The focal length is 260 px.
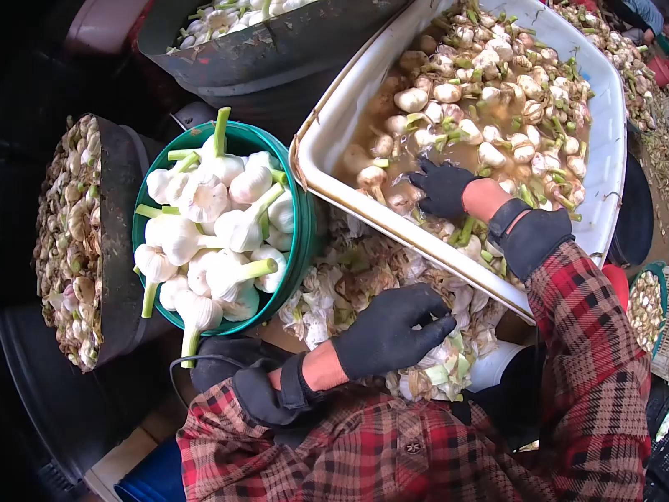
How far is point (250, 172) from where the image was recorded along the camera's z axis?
0.911ft

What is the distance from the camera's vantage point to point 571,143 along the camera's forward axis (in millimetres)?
324

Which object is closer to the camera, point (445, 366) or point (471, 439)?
point (471, 439)

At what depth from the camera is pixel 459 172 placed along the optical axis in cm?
33.2

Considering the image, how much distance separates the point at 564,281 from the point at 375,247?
1.276 ft

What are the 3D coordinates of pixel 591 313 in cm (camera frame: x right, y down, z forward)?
(21.1, 5.1, 12.7)

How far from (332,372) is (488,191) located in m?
0.266

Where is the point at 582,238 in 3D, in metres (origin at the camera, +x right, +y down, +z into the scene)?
(0.424, -0.027, 0.289)

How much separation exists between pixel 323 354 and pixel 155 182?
0.340 m

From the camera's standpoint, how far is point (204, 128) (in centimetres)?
31.5

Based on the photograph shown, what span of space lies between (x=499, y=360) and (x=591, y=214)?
33.6 centimetres

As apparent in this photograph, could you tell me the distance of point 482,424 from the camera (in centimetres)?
29.8

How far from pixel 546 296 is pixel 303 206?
11.56 inches

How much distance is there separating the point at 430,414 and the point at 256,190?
32.7 cm

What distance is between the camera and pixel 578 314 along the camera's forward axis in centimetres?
13.9

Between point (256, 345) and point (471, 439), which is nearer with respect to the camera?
point (471, 439)

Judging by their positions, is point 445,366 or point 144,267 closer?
point 144,267

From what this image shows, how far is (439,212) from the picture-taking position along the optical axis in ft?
1.140

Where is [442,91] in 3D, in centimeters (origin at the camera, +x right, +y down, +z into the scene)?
(18.1, -28.7, 36.1)

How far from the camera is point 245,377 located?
230mm

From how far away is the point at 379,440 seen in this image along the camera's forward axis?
21.5 centimetres
